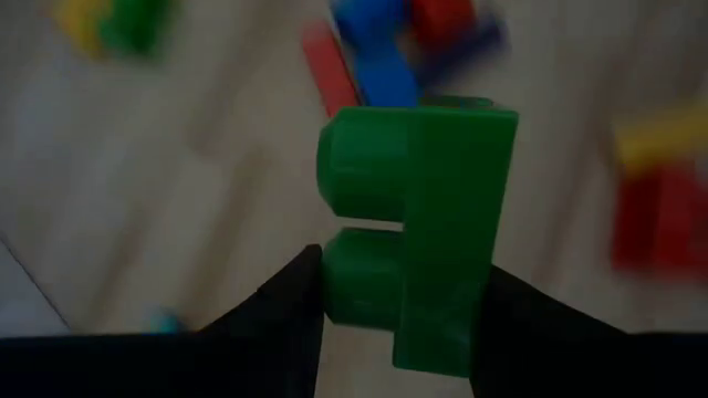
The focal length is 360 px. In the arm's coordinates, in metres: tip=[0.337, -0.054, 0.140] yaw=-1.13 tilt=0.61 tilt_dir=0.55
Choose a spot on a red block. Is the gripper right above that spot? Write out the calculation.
Red block: at (321, 45)
Spot straight below the gripper: (389, 264)
Gap right in the picture ~ -0.046 m
Gap up in the picture ~ 0.174 m
Picture right, in the arm's axes = (cos(yaw), sin(yaw)) = (cos(-1.13), sin(-1.13)) = (0.427, -0.904)
Picture up, in the arm's axes = (-sin(yaw), cos(yaw)) = (0.904, 0.427)
Move = gap right * picture right + gap up * picture up = -0.046 * (0.427, -0.904) + 0.174 * (0.904, 0.427) = (0.138, 0.116) m
Goal = tip + move = (0.337, -0.054) + (0.138, 0.116) = (0.475, 0.062) m
Distance to move = sqrt(0.138**2 + 0.116**2) = 0.180 m
Lined up (within 0.02 m)? 0.180 >= 0.02, so no
